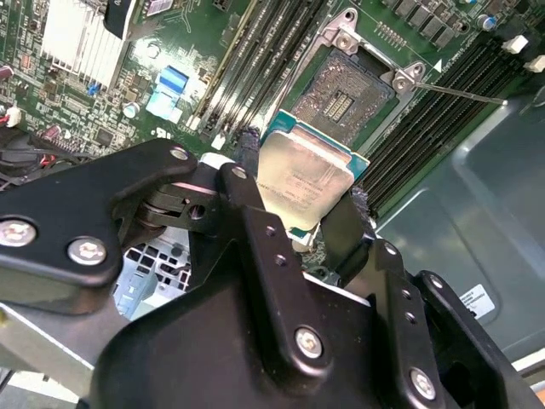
What's the range from the camera to the spot at (413, 74), in m? Digits only.
=> 0.215
Let me know the depth of the spot at (159, 292). I need it in m. Digits only.
=> 0.232
Which object, the spot at (267, 94) or the spot at (92, 166), has more distance to the camera?
=> spot at (267, 94)
Is it the case that the spot at (211, 83) lies farther from the camera than the spot at (329, 394)? Answer yes or no.
=> Yes
